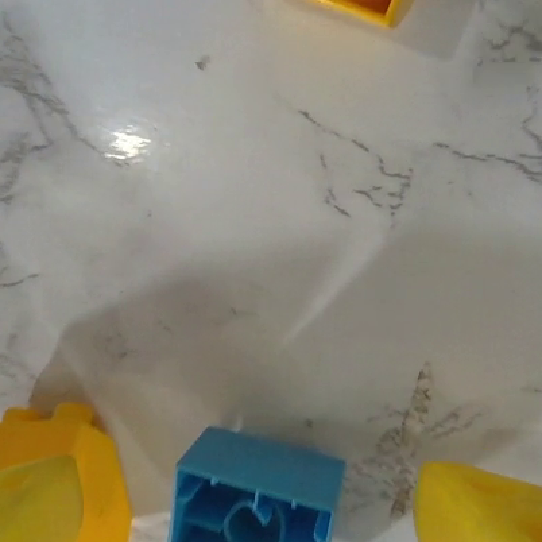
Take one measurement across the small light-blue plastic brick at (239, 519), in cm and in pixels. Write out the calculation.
Real size: about 3.2 cm
Edge pixels: (171, 512), (332, 530)
Size in pixels = sqrt((332 - 171)^2 + (530 - 512)^2) = 162 px
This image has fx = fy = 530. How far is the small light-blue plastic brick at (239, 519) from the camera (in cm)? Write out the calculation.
Distance from the camera = focal length * real size / size in pixels = 530 * 3.2 / 162 = 10.5 cm
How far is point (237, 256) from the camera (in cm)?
11.8
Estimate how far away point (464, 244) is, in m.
0.104
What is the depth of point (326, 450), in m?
0.119
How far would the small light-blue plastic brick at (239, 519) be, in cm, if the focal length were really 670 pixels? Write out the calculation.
Distance from the camera = focal length * real size / size in pixels = 670 * 3.2 / 162 = 13.2 cm
